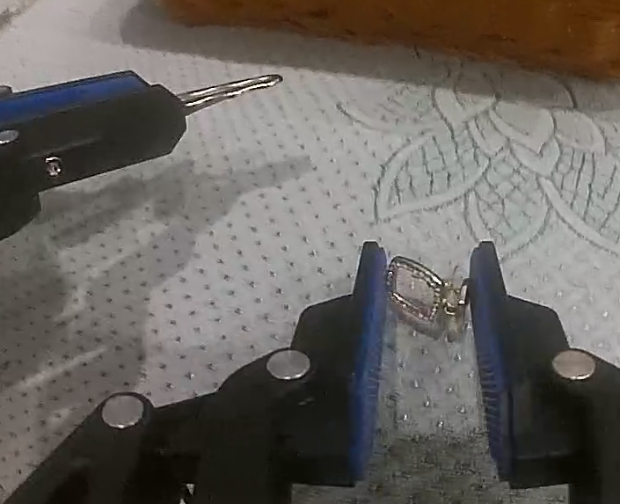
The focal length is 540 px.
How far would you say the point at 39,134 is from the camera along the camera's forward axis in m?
0.11

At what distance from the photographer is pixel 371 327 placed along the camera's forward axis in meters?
0.10

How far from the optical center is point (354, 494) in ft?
0.39

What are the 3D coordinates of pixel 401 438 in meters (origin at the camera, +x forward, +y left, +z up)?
(0.124, -0.020, -0.045)

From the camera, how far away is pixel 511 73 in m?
0.19

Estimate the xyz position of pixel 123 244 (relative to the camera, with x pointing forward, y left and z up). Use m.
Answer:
(0.177, 0.063, 0.000)

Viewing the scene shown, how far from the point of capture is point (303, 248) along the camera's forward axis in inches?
6.34

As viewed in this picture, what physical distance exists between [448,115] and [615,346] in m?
0.10

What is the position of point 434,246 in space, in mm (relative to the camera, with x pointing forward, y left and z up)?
(152, -35, 1)

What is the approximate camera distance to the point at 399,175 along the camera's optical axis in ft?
0.56

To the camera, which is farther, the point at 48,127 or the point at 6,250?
the point at 6,250

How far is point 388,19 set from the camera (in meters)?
0.19

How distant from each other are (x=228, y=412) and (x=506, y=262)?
0.10 metres

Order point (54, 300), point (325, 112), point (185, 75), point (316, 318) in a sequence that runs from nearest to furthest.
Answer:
point (316, 318)
point (54, 300)
point (325, 112)
point (185, 75)

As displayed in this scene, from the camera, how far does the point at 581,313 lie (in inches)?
5.10

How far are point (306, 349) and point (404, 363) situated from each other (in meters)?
0.05

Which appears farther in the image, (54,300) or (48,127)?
(54,300)

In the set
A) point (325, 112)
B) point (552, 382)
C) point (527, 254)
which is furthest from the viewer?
point (325, 112)

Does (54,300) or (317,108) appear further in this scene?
(317,108)

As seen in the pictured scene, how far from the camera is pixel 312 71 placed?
210 millimetres

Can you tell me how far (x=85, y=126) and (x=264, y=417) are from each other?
0.269 feet

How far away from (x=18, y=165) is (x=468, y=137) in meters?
0.14

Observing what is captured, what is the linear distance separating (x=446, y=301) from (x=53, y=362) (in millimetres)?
121
